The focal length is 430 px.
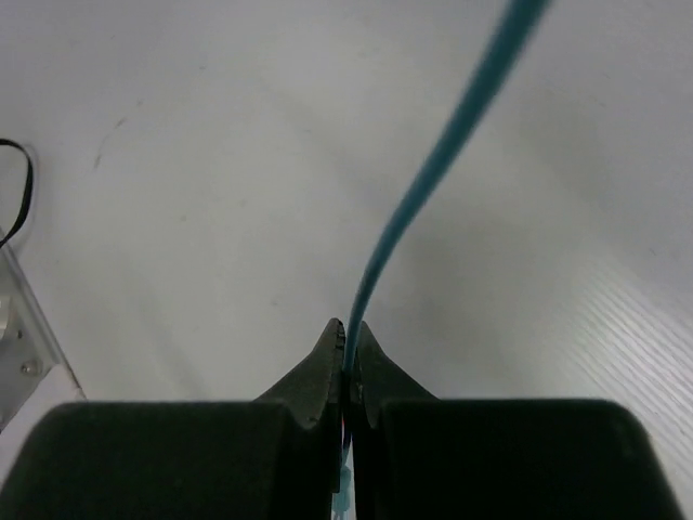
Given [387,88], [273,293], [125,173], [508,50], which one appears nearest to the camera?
[508,50]

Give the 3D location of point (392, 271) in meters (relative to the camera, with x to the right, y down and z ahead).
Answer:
(0.021, 0.005, 0.206)

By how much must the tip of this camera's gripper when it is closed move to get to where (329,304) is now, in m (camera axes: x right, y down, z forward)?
(-0.007, -0.001, 0.071)

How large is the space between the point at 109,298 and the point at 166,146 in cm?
10.9

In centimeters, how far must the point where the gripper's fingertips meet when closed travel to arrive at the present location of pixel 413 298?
6.2

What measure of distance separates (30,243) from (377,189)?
28.0cm

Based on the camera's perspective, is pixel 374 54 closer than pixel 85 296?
Yes

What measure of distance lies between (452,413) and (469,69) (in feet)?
0.640

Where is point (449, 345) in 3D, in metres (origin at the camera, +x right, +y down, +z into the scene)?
(0.046, 0.038, 0.193)

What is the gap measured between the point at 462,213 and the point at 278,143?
0.109m

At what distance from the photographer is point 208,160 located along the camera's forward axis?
0.256m

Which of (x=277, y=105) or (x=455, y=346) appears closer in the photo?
(x=455, y=346)

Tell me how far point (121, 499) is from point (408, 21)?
8.97 inches

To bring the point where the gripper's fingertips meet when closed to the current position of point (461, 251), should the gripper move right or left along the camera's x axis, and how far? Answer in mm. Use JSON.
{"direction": "right", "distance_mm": 54}

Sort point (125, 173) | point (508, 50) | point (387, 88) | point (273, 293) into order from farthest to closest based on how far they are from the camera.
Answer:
point (125, 173) > point (273, 293) > point (387, 88) > point (508, 50)

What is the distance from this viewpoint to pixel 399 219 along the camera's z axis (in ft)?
0.669

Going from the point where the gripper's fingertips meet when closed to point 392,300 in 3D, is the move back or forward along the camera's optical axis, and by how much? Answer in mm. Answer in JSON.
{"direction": "forward", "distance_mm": 57}

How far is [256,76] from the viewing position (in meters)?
0.244

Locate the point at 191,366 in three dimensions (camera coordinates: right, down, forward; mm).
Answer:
(-94, 63, 255)

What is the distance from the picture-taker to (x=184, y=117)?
0.871 feet

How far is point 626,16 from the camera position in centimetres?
16.9

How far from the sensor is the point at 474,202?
0.191 metres

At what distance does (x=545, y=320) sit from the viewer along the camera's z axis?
177 mm

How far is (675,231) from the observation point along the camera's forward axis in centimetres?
15.9

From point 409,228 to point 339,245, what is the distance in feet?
0.124

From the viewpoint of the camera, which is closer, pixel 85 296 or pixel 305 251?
pixel 305 251

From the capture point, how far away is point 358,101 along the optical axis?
0.713 ft
